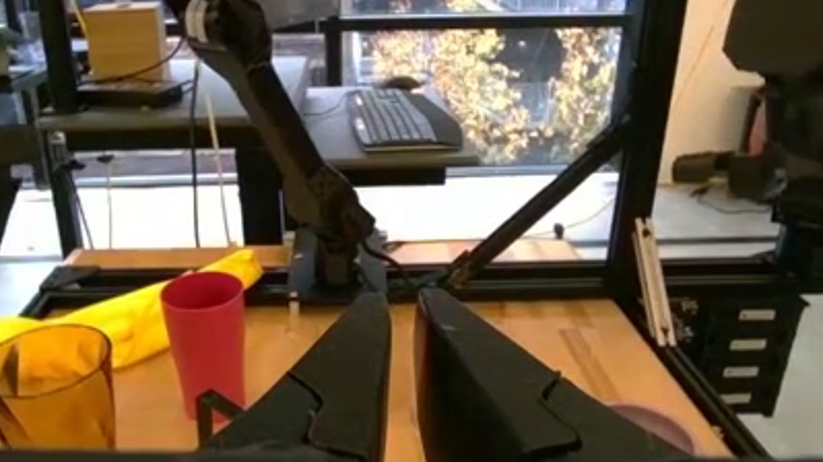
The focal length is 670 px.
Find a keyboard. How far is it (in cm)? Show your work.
Position in the image: (399, 118)
Edge pixels: (351, 121), (452, 118)
Span in the image = sqrt((452 - 351)^2 + (121 - 118)^2) = 101 px
Physical span ≈ 20.9 cm
Distance from the camera = focal length * physical span / span in the image = 670 * 20.9 / 101 = 138.6 cm
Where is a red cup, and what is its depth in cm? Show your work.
Position in the image: (205, 293)
Edge pixels: (199, 272), (216, 390)
Span in the image = sqrt((216 - 199)^2 + (390 - 272)^2) = 119 px
Physical span ≈ 11.2 cm
Distance from the camera = focal length * physical span / span in the image = 670 * 11.2 / 119 = 63.1 cm
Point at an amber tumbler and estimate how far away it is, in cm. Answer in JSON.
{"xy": [73, 403], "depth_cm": 46.4}
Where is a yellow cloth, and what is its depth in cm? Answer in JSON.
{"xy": [126, 314], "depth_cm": 76.2}
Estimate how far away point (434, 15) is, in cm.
340.9
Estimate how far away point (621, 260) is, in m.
0.836
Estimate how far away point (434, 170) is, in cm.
121.6
